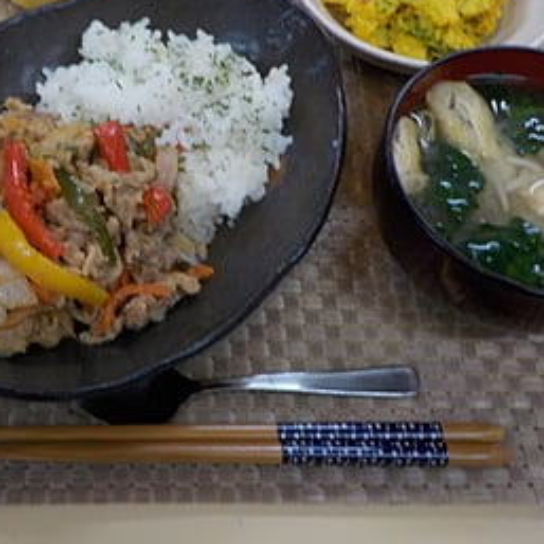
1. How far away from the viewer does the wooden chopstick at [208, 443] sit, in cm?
46.2 centimetres.
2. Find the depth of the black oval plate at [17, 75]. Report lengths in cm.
54.0 centimetres.
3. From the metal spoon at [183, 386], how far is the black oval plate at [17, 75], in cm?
15.1 centimetres.
